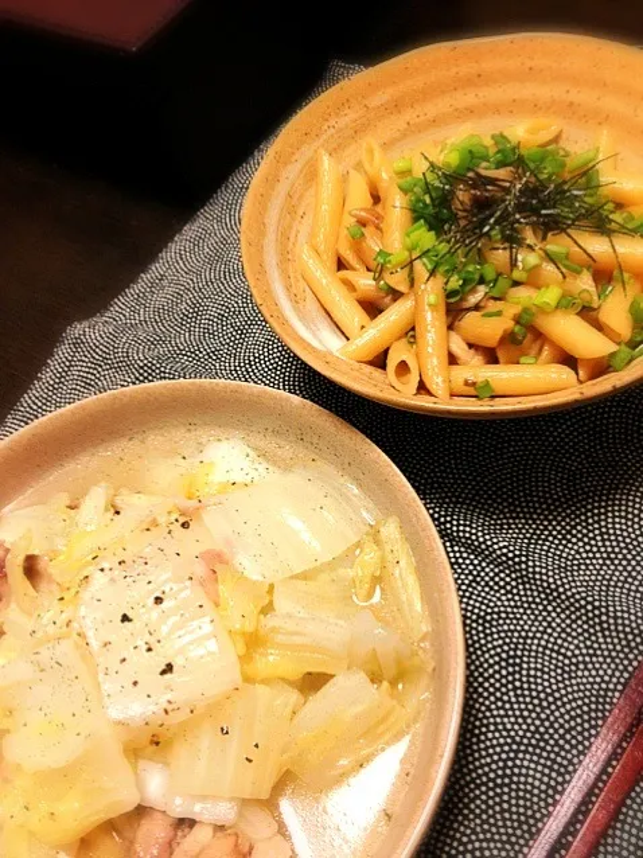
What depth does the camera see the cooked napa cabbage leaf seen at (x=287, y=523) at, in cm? 40.8 cm.
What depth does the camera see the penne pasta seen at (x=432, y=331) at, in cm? 44.2 cm.
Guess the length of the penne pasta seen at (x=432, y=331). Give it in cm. 4.8 cm.
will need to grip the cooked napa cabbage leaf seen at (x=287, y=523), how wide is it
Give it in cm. 3.2 cm.
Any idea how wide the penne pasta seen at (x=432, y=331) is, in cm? 1.0 cm.
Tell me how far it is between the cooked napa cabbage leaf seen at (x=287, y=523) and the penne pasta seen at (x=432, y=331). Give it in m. 0.089 m.
